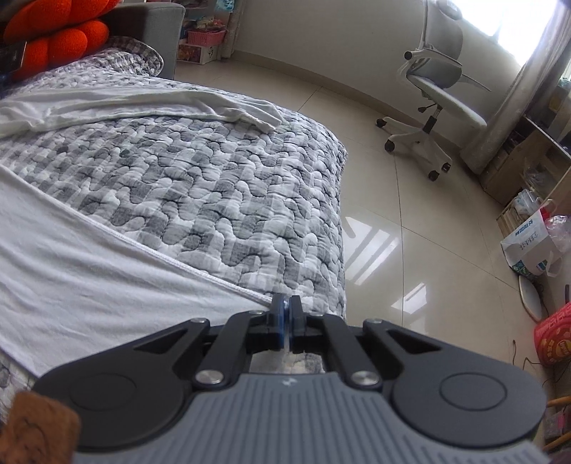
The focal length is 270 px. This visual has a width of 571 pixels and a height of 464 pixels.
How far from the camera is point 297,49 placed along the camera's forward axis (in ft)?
5.457

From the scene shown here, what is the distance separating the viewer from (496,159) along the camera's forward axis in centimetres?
145.8

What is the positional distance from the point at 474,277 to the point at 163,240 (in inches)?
45.12

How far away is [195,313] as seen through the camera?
0.146 metres

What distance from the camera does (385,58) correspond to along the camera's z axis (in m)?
1.531

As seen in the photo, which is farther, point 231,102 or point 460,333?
point 460,333

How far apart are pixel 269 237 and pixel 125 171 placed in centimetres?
14.5

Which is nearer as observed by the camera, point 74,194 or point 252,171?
point 74,194

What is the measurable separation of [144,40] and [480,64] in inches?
82.49

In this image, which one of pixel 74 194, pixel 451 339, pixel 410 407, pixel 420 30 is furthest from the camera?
pixel 420 30

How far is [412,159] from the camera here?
4.625 feet

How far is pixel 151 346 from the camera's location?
0.215ft

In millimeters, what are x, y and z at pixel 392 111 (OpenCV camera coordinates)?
(825, -980, 1792)

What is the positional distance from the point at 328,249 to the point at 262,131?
16.8 cm

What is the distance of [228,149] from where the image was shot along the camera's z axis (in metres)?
0.260

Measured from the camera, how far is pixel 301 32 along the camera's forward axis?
1556 millimetres

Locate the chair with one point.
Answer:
[439,86]

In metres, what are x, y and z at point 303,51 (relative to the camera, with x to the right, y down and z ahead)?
(0.127, -1.412, 1.661)
